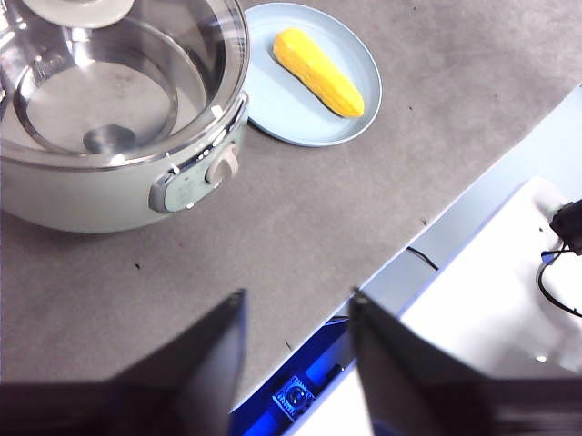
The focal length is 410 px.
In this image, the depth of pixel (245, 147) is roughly forty-five centimetres.
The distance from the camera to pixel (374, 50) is fifty-five centimetres.
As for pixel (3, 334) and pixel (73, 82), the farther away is pixel (73, 82).
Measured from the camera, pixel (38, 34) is thirty-four centimetres away.
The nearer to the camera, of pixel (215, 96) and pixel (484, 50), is pixel (215, 96).
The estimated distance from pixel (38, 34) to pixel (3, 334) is twenty-five centimetres.
